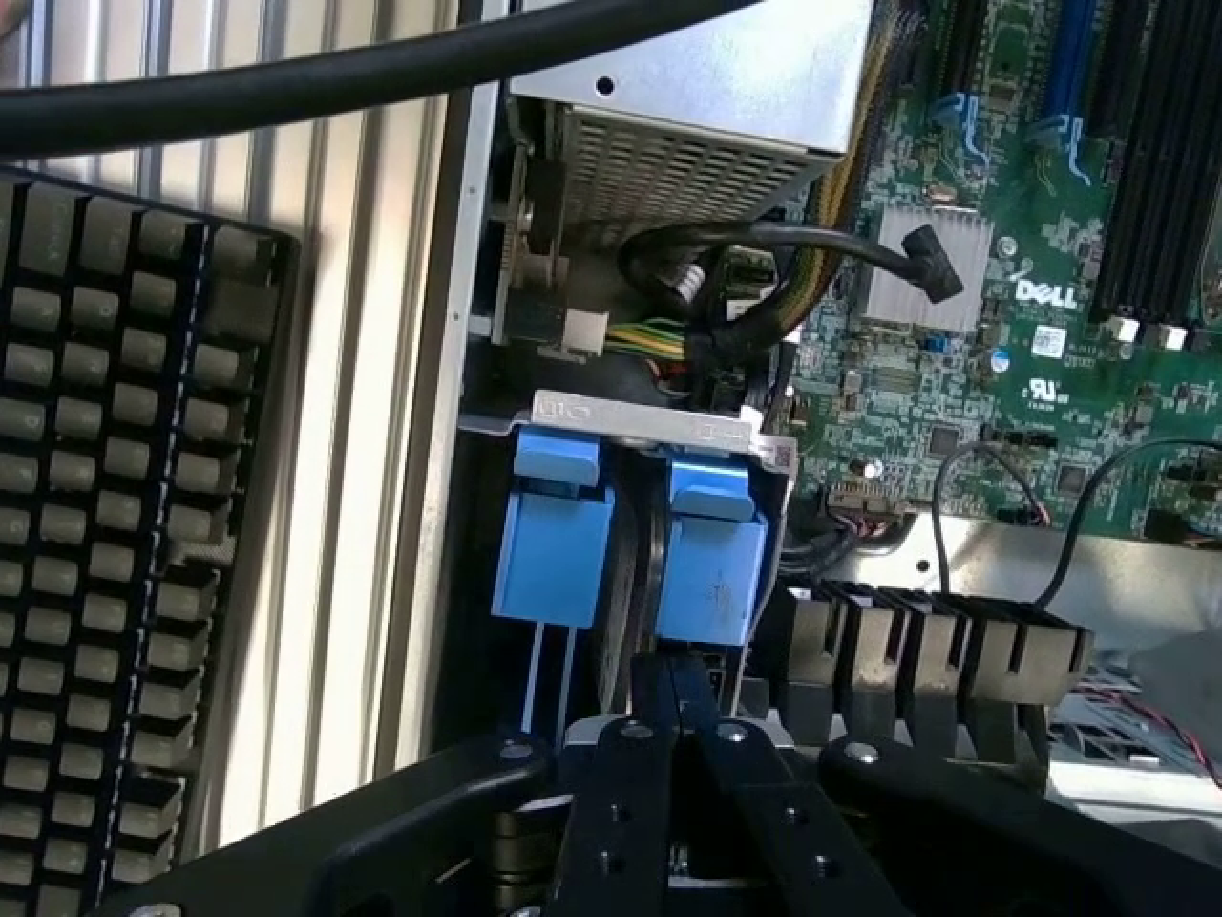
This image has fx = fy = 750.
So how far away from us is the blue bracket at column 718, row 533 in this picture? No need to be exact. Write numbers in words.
fifteen centimetres
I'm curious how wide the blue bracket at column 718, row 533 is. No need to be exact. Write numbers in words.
two centimetres
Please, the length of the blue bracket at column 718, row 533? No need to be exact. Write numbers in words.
four centimetres
